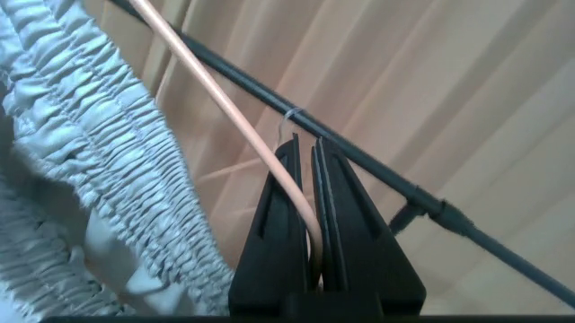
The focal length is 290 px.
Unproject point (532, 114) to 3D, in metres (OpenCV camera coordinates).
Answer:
(0.459, -0.089, 0.536)

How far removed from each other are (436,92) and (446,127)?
0.251ft

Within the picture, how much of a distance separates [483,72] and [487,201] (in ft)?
0.932

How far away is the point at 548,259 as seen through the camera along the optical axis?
2.175ft

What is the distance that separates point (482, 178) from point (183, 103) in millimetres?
696

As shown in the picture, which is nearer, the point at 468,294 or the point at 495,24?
the point at 495,24

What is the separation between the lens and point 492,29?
0.485 meters

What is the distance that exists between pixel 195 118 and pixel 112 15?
0.946 ft

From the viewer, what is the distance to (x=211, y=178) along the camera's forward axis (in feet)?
2.653

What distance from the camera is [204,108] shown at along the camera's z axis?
2.353ft

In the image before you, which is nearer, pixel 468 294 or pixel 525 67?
pixel 525 67

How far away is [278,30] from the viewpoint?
0.563m

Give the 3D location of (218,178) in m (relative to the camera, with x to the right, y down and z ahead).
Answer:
(-0.185, 0.047, 0.807)

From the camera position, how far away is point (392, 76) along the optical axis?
0.555m

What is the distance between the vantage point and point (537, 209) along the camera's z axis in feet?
2.001

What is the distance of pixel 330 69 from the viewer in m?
0.575

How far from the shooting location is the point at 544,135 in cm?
54.7

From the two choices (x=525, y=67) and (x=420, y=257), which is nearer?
(x=525, y=67)

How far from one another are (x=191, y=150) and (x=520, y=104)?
2.417 ft

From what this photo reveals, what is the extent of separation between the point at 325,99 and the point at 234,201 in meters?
0.401

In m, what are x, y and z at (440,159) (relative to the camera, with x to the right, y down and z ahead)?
(0.324, -0.006, 0.607)
